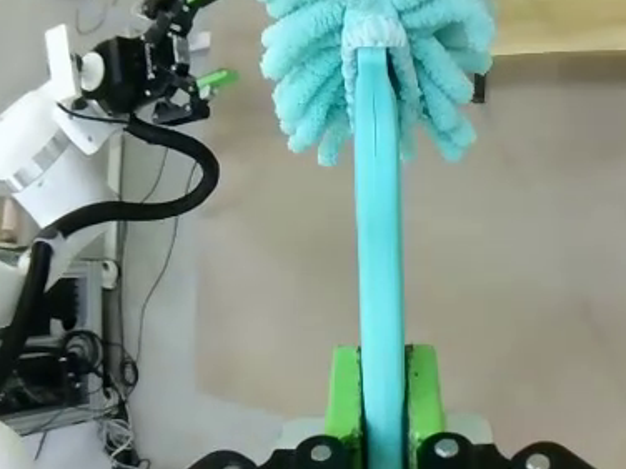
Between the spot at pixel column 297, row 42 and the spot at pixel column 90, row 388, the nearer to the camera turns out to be the spot at pixel column 297, row 42.
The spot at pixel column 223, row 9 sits 82.1 centimetres from the camera.
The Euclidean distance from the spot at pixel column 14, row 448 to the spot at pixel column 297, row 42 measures 41.1 centimetres.
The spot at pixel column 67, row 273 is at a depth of 205.4 centimetres.
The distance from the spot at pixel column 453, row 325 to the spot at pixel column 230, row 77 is 35.4 centimetres.
